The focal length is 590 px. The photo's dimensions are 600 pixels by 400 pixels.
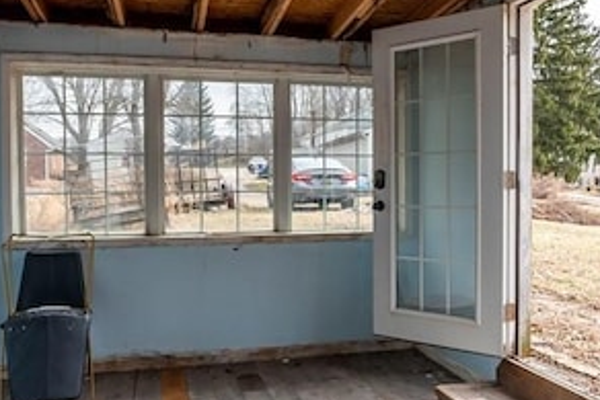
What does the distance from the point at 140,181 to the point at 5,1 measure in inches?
54.0

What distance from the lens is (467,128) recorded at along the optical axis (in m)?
3.41

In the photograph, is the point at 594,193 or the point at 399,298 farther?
the point at 594,193

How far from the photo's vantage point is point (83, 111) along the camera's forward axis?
13.3 ft

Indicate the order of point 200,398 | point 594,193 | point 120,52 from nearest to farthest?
point 200,398
point 120,52
point 594,193

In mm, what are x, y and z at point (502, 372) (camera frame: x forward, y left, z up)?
(3240, -1141, -968)

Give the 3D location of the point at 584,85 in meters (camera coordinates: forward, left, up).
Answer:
(9.58, -4.73, 1.90)

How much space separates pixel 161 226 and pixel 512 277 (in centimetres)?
234

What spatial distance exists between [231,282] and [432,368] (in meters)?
1.52

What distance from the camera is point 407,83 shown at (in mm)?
3714

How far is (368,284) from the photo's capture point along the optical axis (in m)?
4.39

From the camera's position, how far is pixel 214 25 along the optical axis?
4.20 meters

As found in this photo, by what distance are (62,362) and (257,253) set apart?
1.50 m

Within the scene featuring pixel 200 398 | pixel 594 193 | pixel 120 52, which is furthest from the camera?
pixel 594 193

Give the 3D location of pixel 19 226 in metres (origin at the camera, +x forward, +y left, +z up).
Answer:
(3.98, 1.84, -0.18)

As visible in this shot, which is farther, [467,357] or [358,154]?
[358,154]

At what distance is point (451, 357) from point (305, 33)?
2.54 metres

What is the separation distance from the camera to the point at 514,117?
319cm

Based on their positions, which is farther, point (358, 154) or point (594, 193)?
point (594, 193)

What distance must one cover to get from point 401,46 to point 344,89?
86 cm

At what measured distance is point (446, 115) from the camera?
3543mm

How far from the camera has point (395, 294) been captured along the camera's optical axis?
12.4ft

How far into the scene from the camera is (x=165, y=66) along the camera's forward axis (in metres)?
4.07
